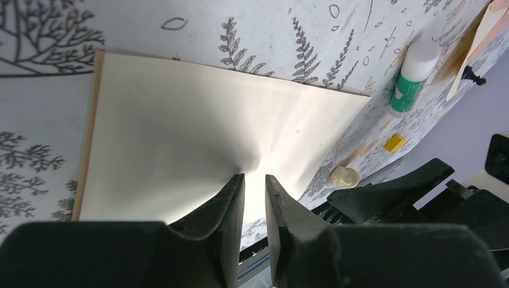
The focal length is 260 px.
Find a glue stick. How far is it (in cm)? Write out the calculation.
Location: (423, 53)
Endpoints: (400, 72), (423, 83)
Span in pixels = √((423 - 400)² + (83 - 72)²) = 25 px
Actual span ≈ 1.8 cm
Distance from the camera = focal length × actual span / span in pixels = 260 × 1.8 / 25 = 18.7 cm
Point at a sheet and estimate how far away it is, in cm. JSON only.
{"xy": [198, 123], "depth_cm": 9.8}
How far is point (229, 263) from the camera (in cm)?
9.2
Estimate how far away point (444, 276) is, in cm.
3.0
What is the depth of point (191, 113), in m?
0.092
